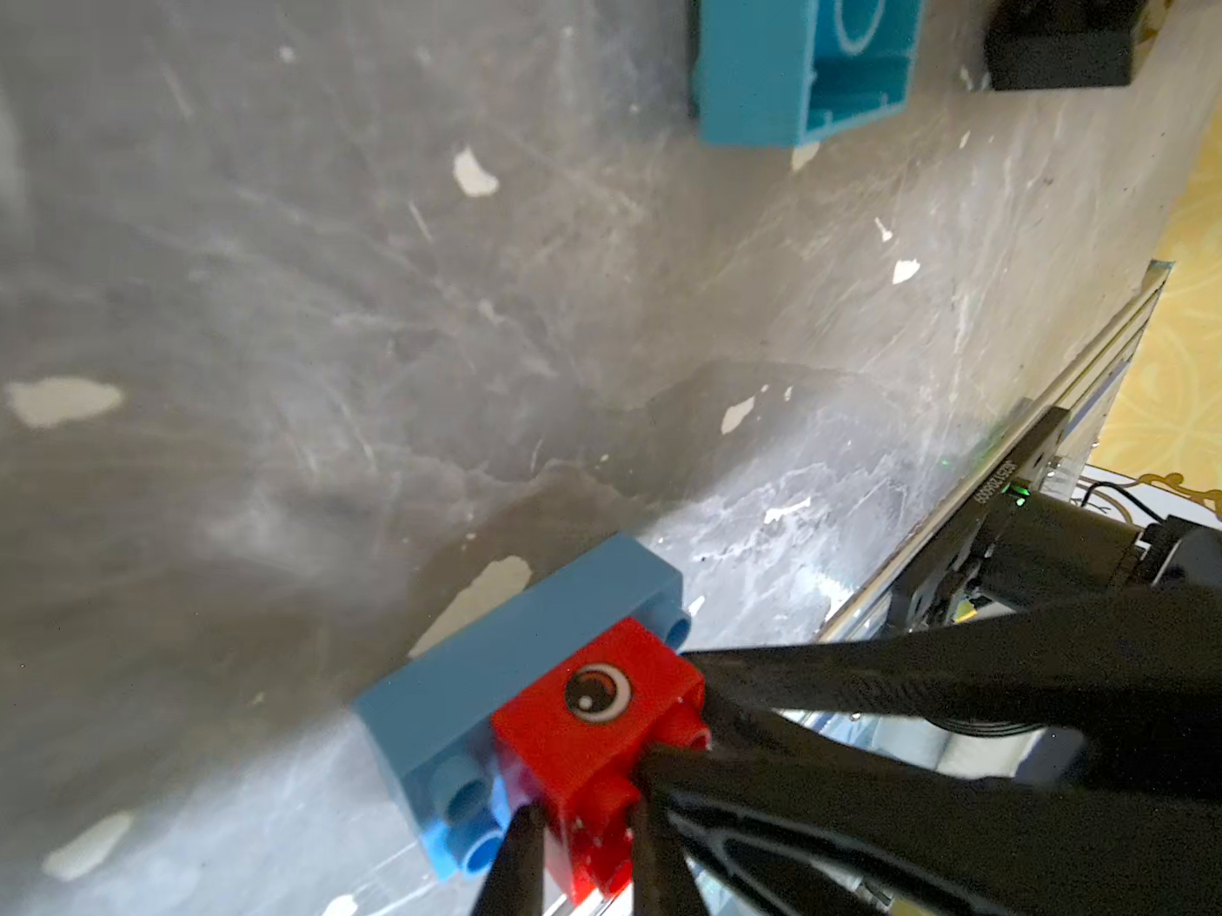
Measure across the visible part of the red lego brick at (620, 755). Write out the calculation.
Real span ≈ 3.4 cm
Endpoints: (545, 809), (703, 697)
Span in pixels = √((703 − 545)² + (809 − 697)²) = 194 px
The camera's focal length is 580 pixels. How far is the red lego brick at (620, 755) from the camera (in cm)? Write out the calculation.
Depth = focal length × real span / span in pixels = 580 × 3.4 / 194 = 10.2 cm
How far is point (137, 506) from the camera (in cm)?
6.8
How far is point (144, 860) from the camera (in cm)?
8.6
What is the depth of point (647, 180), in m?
0.098
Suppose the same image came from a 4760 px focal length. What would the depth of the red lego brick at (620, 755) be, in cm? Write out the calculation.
Depth = focal length × real span / span in pixels = 4760 × 3.4 / 194 = 83.4 cm
